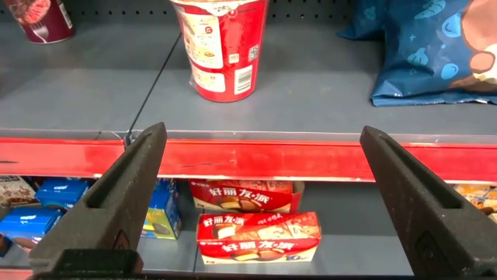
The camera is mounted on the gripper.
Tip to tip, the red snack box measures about 23.1 cm.
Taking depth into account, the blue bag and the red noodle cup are 19.7 cm apart.
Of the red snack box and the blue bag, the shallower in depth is the blue bag.
